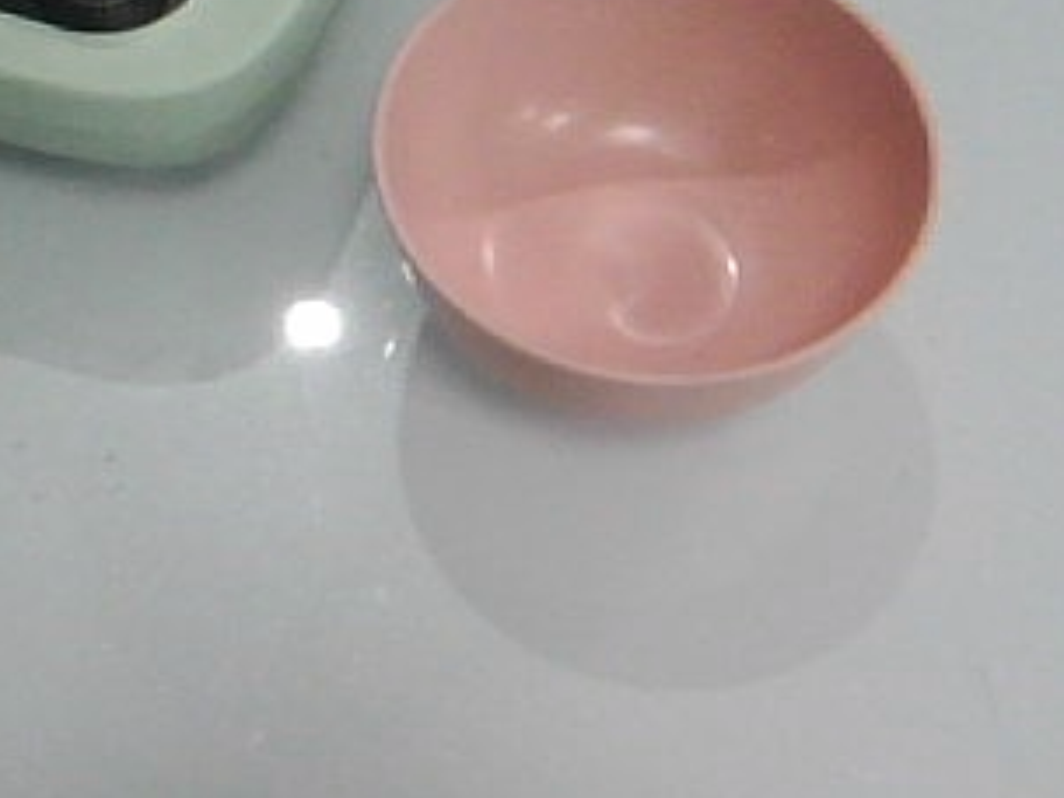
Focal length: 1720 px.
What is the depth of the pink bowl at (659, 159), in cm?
41.1
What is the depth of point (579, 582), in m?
0.42
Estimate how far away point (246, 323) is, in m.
0.45
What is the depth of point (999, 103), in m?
0.49
